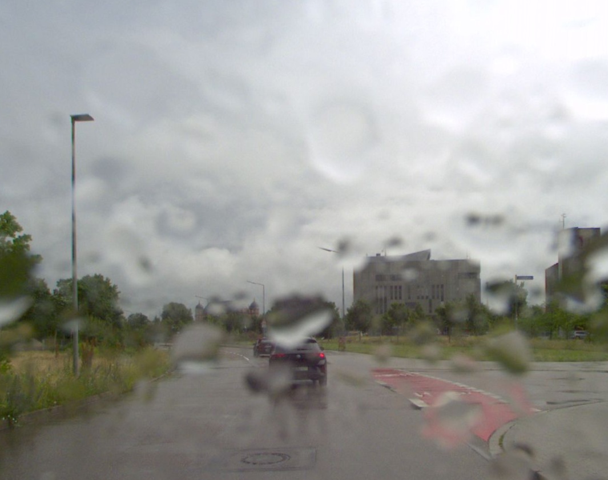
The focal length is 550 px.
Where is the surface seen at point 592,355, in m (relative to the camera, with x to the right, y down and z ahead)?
(16.53, 6.48, 30.62)

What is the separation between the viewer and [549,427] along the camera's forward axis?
7.79 m

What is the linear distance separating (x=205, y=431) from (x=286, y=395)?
21.8 ft

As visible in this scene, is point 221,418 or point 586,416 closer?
point 586,416

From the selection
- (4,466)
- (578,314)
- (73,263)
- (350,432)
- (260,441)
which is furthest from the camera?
(578,314)

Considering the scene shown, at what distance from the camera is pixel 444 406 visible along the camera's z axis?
36.5 ft

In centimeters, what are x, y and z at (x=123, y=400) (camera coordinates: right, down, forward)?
(-550, 484, 1650)

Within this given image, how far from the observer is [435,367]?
2331cm

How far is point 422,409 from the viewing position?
34.4 feet

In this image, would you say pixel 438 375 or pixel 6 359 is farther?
pixel 438 375

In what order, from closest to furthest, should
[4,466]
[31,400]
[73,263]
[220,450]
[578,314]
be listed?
1. [220,450]
2. [4,466]
3. [31,400]
4. [73,263]
5. [578,314]

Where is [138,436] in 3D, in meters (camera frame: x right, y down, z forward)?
(-2.66, 3.11, 8.58)

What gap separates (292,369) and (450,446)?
30.0ft

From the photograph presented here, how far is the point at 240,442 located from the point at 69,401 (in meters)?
6.84

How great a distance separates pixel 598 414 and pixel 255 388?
30.1 feet

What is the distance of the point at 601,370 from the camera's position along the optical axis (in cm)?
2075

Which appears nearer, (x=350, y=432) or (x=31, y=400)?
(x=350, y=432)

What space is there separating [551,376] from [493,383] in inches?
121

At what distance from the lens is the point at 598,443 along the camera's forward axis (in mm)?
6362

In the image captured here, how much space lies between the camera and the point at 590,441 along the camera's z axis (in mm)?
6728

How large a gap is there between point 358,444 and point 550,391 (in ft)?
27.5

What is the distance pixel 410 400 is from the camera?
39.6 feet

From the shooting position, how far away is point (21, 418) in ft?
34.0
